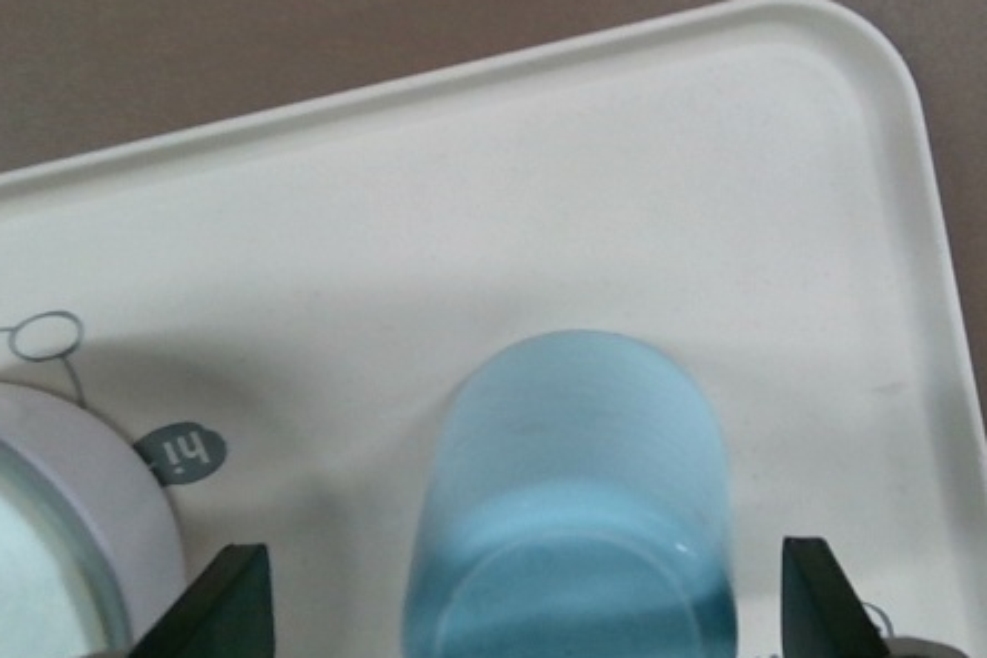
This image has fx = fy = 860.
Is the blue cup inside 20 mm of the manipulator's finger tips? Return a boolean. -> False
